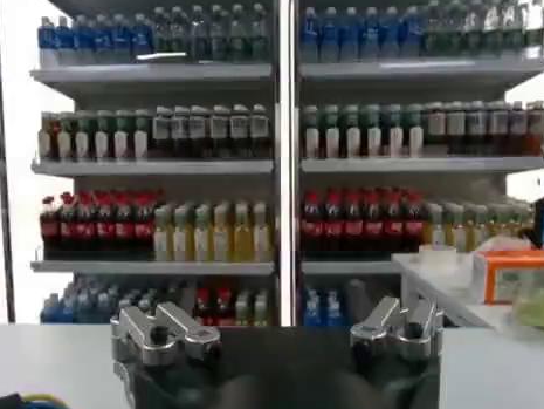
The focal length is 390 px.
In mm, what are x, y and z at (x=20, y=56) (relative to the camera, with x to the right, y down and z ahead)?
(-1259, -736, 1907)

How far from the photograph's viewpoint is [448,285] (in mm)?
864

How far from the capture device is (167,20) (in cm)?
140.2

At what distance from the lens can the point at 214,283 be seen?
1518 millimetres

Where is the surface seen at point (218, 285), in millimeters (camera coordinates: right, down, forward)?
(-213, 317, 1519)

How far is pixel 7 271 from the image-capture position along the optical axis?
1292mm

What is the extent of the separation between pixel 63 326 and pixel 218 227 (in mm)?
759

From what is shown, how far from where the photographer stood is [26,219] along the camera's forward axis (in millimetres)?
1981

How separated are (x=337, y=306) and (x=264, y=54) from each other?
3.039 feet

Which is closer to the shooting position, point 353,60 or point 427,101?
point 353,60

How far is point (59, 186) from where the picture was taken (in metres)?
1.947

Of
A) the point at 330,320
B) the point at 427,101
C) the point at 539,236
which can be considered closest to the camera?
the point at 539,236

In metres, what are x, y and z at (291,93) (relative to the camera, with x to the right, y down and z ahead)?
(0.061, -0.343, 1.208)

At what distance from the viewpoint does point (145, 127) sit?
140.2cm

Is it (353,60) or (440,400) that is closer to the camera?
(440,400)

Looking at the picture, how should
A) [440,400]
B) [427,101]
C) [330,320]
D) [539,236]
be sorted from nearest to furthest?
[440,400]
[539,236]
[330,320]
[427,101]

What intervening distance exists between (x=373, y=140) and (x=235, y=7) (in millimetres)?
693

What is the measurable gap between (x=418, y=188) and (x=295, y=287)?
740 millimetres

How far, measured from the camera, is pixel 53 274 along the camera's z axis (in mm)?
1986

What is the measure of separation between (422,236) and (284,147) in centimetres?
57.8

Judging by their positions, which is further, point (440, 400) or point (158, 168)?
point (158, 168)

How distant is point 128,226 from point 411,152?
1.036m

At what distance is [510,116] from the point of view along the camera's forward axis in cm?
134.0
